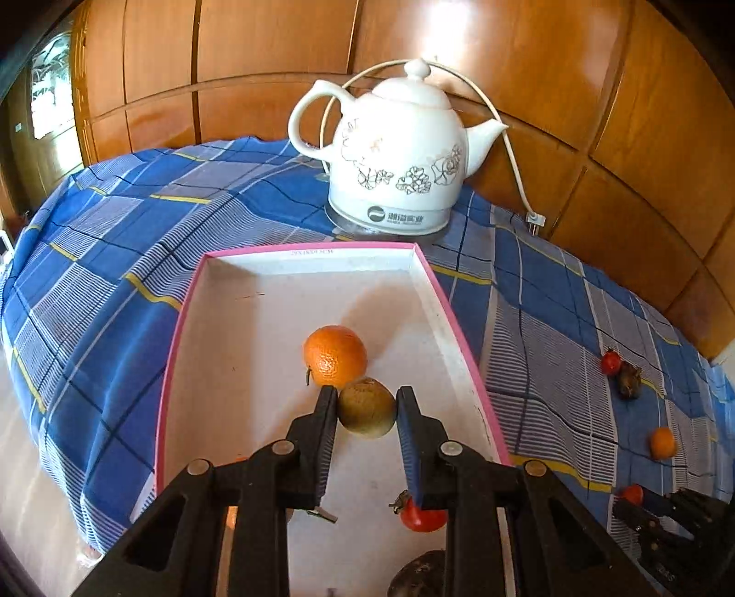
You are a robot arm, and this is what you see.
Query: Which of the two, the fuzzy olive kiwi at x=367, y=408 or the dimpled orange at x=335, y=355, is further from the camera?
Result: The dimpled orange is deeper.
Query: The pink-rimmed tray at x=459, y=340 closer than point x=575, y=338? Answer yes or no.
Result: Yes.
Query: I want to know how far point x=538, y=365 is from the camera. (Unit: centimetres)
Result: Point x=538, y=365 sits about 20.8 cm away.
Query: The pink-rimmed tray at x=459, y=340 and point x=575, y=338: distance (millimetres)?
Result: About 179 mm.
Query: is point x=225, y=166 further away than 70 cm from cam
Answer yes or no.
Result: No.
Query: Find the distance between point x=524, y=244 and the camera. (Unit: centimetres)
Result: It's about 34.3 cm away.
